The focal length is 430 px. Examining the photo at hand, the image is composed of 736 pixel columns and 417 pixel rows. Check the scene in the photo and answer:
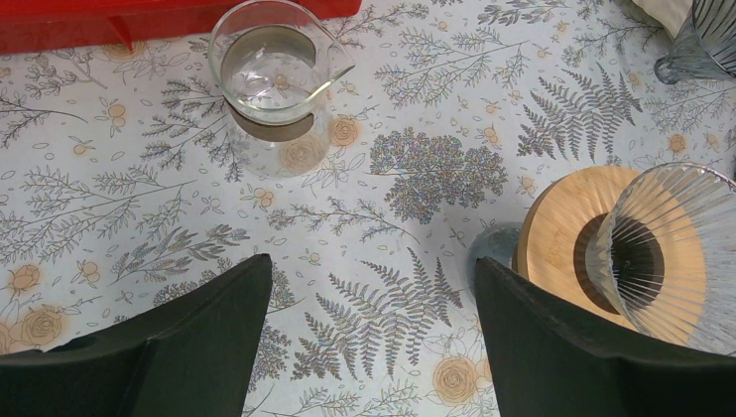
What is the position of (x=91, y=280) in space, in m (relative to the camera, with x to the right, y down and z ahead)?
(-0.215, 0.056, 0.336)

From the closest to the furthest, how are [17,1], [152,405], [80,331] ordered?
[152,405] < [17,1] < [80,331]

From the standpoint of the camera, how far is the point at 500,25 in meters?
0.43

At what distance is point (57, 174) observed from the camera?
346mm

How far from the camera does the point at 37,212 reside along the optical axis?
33.9 cm

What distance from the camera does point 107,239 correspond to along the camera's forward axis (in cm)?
34.3

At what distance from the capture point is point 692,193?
0.750 ft

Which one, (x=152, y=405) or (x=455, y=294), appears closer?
(x=152, y=405)

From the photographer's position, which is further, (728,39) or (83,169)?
(728,39)

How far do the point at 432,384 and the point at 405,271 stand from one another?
98 millimetres

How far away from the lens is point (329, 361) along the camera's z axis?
1.148 feet

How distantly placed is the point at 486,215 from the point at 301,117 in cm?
20.4

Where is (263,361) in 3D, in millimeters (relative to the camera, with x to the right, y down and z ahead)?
(-84, 123, 343)

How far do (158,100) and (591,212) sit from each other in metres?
0.35

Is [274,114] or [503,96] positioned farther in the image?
[503,96]

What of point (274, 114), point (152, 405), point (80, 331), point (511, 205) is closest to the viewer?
point (152, 405)

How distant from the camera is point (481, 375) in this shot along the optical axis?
0.36m

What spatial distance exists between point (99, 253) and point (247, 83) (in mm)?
188

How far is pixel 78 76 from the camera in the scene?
36.2 cm

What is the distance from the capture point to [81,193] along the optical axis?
13.63 inches

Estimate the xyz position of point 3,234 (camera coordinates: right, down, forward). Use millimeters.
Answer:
(-280, 20, 333)

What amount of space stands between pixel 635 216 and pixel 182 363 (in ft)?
0.84

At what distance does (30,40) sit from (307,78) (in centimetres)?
23.7
